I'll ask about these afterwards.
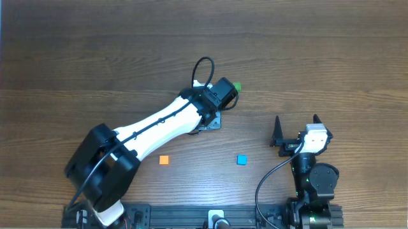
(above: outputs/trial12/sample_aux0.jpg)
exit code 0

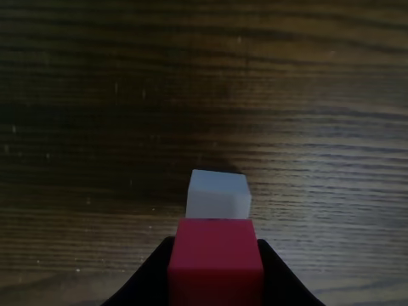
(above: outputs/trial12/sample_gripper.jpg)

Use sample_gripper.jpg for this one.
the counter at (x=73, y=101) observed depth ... 130 mm
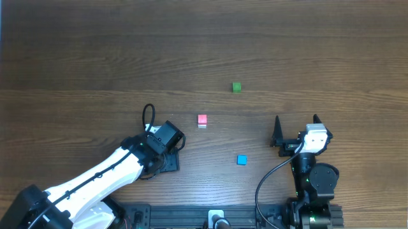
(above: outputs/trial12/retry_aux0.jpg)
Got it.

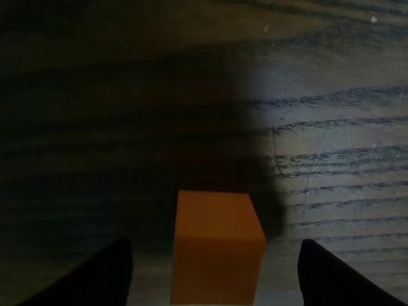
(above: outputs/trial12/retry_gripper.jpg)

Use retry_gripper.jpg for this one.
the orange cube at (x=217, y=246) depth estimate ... 74 mm
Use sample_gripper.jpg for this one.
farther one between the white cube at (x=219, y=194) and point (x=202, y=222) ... the white cube at (x=219, y=194)
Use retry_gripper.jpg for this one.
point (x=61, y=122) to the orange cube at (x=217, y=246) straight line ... 62 mm
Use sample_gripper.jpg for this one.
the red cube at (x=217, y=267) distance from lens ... 72 mm
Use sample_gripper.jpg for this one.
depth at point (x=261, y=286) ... 74 mm
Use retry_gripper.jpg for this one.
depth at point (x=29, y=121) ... 88 mm
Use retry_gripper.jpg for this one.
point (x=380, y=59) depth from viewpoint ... 86 mm
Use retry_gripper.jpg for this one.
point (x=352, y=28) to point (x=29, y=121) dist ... 104 mm
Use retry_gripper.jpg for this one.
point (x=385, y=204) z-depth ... 105 mm
